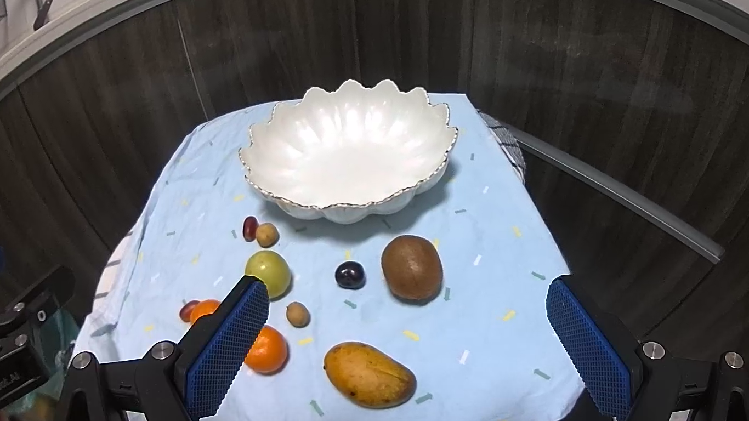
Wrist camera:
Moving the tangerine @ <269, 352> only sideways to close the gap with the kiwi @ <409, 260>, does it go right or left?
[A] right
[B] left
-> [A]
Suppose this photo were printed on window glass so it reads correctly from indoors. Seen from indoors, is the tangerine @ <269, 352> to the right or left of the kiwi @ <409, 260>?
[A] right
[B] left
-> [B]
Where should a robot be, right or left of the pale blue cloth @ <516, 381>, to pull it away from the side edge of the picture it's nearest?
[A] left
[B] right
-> [A]
